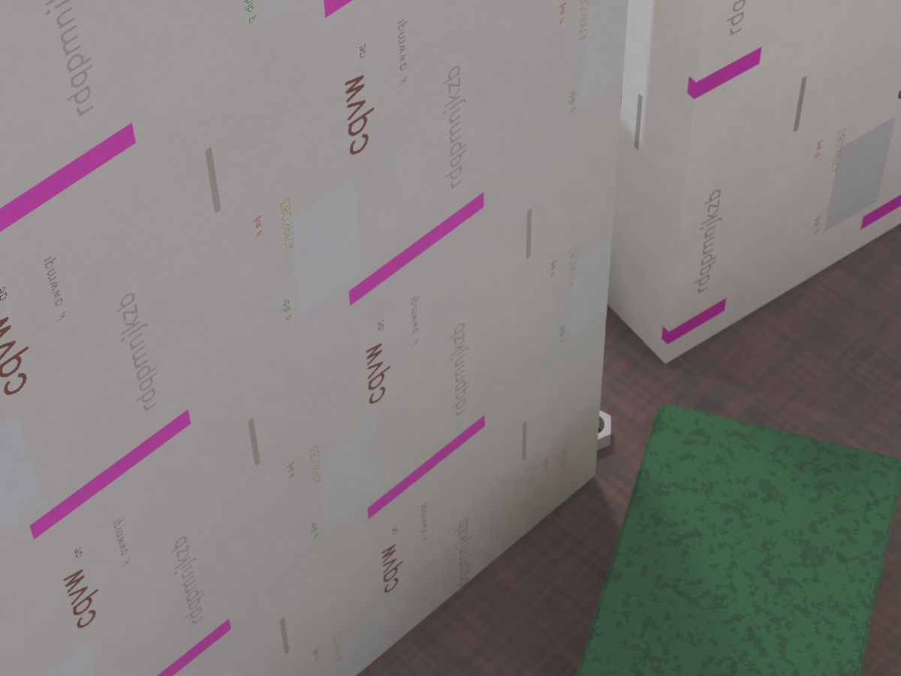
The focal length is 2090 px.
Question: How far is the surface at (314,278) from where the picture was taken (mm)? Digits only.
Answer: 372

Question: I'm trying to figure out if the surface at (670,161) or the surface at (262,258) is closer to the camera. Which?
Answer: surface at (262,258)

Question: Depth estimate for the surface at (687,9), please. Answer in mm. Digits only.
Answer: 449

Question: If I'm looking through this camera, how far away is the surface at (827,124) (mm)? Digits only.
Answer: 508

Question: Distance from camera to the surface at (682,131): does it exceed 270 millimeters? Reply YES or NO.
Answer: YES

Question: Find the distance between the surface at (862,546) and the camera. Answer in mm. Digits only.
Answer: 464

